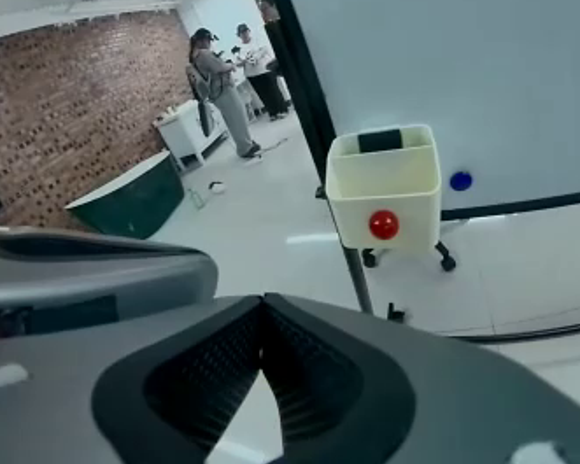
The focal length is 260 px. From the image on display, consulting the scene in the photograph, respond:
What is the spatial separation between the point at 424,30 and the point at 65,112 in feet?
11.50

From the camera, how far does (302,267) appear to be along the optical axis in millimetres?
1572

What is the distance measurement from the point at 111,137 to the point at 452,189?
3.64 metres

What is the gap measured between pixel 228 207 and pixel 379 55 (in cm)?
220.3

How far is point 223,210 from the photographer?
7.671 feet

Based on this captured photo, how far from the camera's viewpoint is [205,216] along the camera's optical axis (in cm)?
237.4

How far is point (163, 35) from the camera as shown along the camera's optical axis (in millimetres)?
3141

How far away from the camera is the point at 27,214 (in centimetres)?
197.2

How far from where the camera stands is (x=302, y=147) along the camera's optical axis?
2.69 m

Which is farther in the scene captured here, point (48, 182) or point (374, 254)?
point (48, 182)

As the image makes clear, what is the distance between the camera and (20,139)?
5.860ft

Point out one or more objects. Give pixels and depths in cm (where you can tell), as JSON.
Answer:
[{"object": "box", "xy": [384, 189]}, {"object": "eraser", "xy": [381, 142], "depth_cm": 30.1}]

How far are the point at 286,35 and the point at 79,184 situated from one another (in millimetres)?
3274

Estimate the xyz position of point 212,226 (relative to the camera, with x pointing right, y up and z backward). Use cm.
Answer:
(-65.1, 3.1, -220.7)

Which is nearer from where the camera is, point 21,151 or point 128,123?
point 21,151

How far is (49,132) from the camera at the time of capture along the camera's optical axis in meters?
2.06

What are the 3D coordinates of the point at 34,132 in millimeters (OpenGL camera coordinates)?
(-2700, 897, -1906)

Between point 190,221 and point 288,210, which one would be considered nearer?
point 288,210
